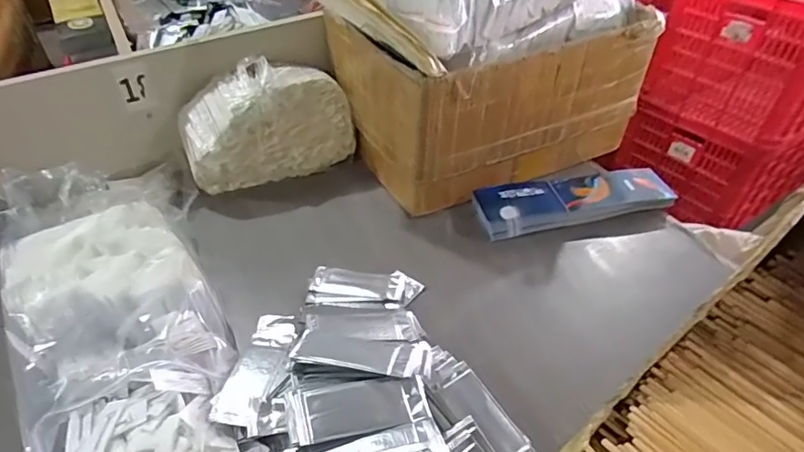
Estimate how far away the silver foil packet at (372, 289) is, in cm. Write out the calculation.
Endpoints: (308, 283), (424, 290)
Physical size ~ 15.1 cm
Apparent size = sqrt((424 - 308)**2 + (290 - 283)**2) = 116 px
Focal length ~ 510 px
Depth = focal length * physical size / apparent size = 510 * 15.1 / 116 = 66.4 cm
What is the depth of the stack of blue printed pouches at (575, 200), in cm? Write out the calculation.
Endpoints: (478, 216), (663, 181)
Physical size ~ 27.6 cm
Apparent size = sqrt((663 - 478)**2 + (216 - 181)**2) = 188 px
Depth = focal length * physical size / apparent size = 510 * 27.6 / 188 = 74.9 cm
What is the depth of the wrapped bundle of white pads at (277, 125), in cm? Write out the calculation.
Endpoints: (180, 136), (348, 101)
Physical size ~ 27.6 cm
Apparent size = sqrt((348 - 180)**2 + (136 - 101)**2) = 172 px
Depth = focal length * physical size / apparent size = 510 * 27.6 / 172 = 81.8 cm
